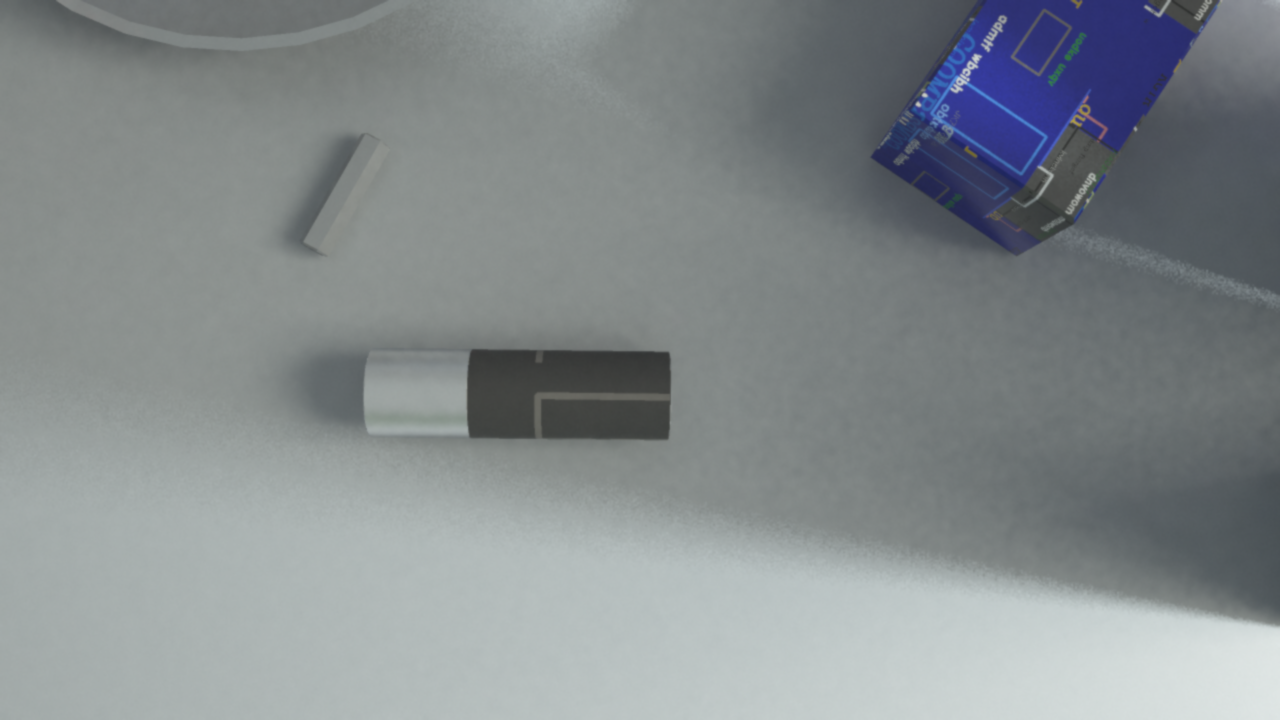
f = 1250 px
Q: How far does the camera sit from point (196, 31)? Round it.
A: About 29 centimeters from the camera.
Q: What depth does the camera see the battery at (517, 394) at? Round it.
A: Roughly 28 centimeters from the viewpoint.
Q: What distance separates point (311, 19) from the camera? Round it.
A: Close to 29 centimeters.
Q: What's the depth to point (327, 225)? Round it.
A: Approximately 30 centimeters.
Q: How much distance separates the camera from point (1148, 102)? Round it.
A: Maybe 27 centimeters.
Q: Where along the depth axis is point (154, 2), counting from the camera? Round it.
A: 29 centimeters or so.
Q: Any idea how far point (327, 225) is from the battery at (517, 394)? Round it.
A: Best guess: 6 centimeters.
